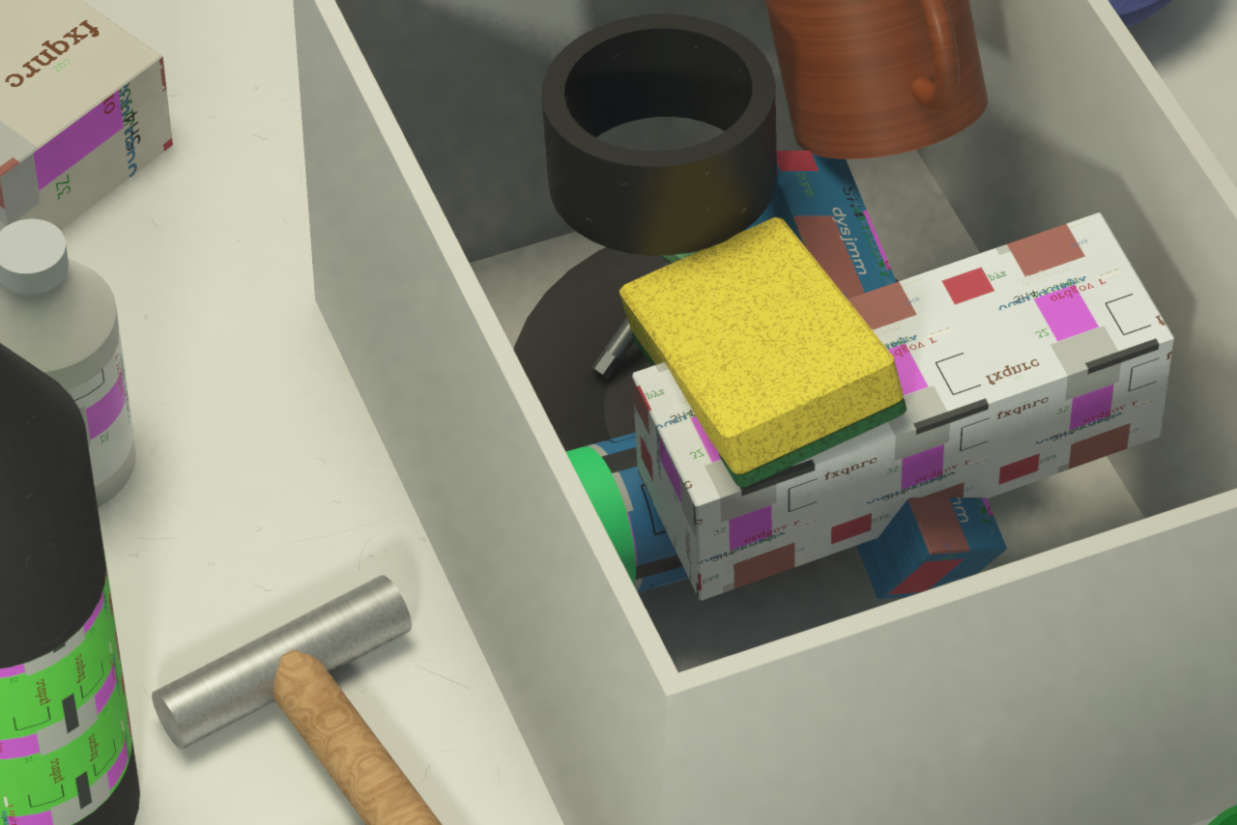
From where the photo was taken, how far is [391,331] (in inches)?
63.72

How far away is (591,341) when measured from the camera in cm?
172.9

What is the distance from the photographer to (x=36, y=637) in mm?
1433

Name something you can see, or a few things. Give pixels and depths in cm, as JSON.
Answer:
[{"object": "hammer", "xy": [308, 696], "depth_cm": 159.1}]

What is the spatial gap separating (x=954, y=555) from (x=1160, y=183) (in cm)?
17.2

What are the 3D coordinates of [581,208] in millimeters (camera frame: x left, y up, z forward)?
(15, 82, 1561)

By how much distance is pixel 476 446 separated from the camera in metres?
1.528

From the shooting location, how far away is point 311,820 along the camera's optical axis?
5.193 ft

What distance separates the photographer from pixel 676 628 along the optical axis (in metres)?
1.642

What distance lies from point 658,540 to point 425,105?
0.232m

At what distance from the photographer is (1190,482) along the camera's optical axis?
1.623 metres

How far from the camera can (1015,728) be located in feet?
4.825

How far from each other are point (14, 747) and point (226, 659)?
0.143m

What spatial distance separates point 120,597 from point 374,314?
0.163 m

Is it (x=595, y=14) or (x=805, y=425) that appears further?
(x=595, y=14)

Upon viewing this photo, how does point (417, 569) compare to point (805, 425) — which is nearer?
point (805, 425)

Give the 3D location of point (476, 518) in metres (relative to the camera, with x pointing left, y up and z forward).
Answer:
(0.057, -0.043, 1.568)

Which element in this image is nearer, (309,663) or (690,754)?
(690,754)
